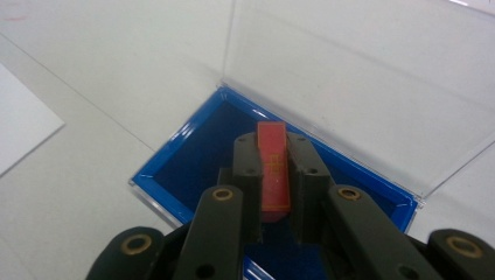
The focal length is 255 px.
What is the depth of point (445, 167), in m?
0.156
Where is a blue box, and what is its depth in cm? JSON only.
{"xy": [193, 155], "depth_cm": 14.9}
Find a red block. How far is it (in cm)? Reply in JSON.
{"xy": [274, 169], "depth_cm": 9.3}
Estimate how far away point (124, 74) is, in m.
0.201
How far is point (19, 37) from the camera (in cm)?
22.6
